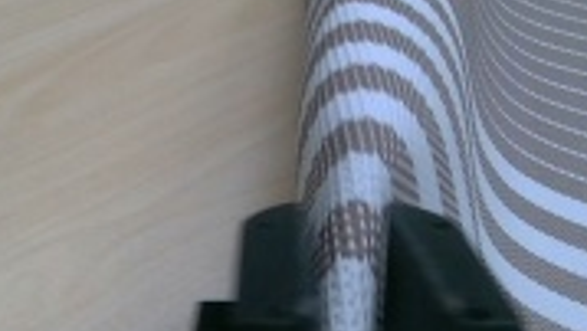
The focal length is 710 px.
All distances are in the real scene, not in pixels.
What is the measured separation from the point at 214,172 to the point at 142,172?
0.078 ft

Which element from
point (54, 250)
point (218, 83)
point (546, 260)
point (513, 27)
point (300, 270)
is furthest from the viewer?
point (513, 27)

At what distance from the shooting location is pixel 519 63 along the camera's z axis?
300 millimetres

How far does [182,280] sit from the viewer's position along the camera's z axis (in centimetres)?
20.9

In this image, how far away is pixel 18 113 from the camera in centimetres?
24.1

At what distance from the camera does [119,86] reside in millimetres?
257

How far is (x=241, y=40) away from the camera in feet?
0.932

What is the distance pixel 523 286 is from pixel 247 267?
15.6 centimetres

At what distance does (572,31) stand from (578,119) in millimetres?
59

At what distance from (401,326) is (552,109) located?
0.214 metres

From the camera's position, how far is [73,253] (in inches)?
8.23

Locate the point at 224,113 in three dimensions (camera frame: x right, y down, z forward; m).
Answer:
(-0.025, -0.018, 0.257)

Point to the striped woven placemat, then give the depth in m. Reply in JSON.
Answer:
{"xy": [572, 168], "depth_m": 0.263}

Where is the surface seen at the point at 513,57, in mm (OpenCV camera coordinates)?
(92, -45, 302)

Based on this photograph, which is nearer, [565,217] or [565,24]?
[565,217]

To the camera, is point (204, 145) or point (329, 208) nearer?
point (329, 208)

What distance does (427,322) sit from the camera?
0.276 feet

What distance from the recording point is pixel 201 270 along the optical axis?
21.2 cm
